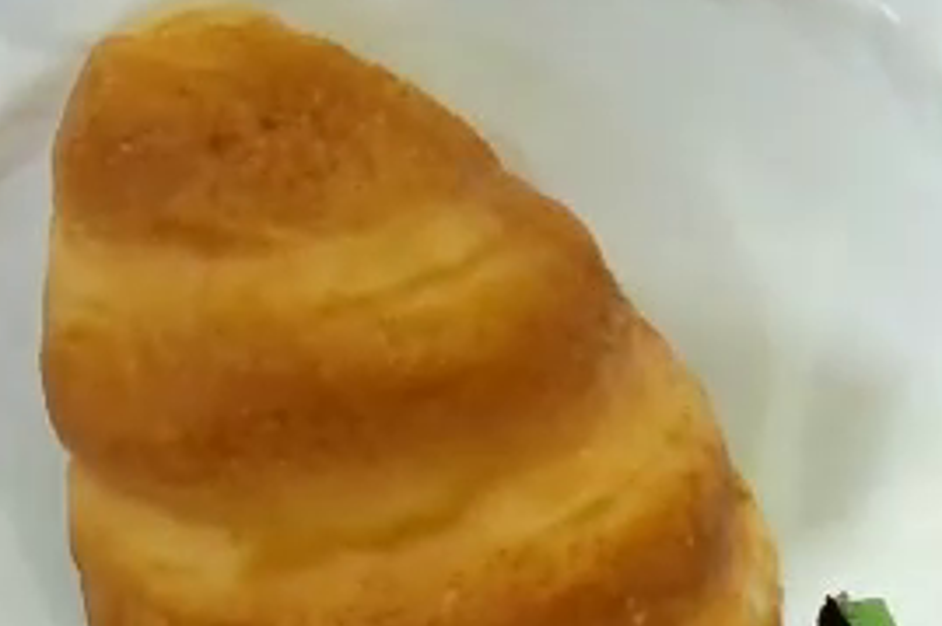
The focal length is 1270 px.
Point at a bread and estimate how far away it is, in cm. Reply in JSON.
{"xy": [425, 550], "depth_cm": 10.0}
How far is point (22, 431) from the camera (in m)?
0.14
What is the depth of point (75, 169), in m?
0.10
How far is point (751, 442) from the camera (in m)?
0.14
